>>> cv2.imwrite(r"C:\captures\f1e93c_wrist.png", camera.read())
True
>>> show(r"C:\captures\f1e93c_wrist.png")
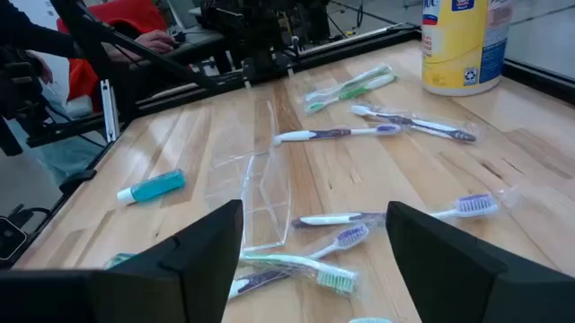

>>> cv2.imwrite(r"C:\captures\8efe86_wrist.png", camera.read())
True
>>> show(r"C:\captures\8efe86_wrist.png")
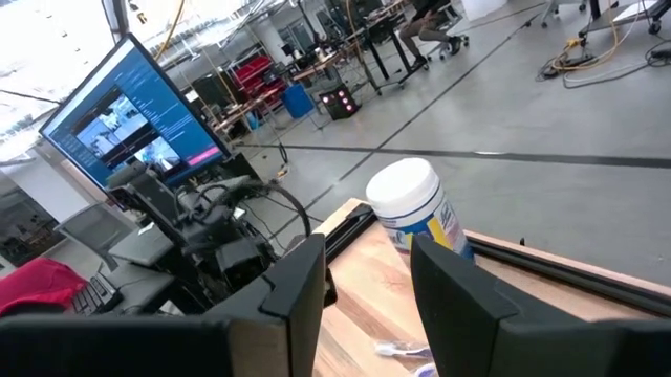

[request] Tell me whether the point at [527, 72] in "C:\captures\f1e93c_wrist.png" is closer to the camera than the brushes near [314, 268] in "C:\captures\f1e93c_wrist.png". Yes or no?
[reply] no
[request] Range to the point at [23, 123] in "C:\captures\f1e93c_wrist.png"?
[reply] Somewhere near 717 mm.
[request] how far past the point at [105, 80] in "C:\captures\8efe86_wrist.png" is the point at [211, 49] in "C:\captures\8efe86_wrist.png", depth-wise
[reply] Approximately 4370 mm.
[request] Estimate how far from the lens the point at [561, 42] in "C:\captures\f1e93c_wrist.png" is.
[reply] 2354 mm.
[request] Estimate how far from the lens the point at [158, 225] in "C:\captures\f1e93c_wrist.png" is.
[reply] 360 mm or so.
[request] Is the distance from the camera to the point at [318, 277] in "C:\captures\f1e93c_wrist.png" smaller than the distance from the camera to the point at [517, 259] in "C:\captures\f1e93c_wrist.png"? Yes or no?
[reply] no
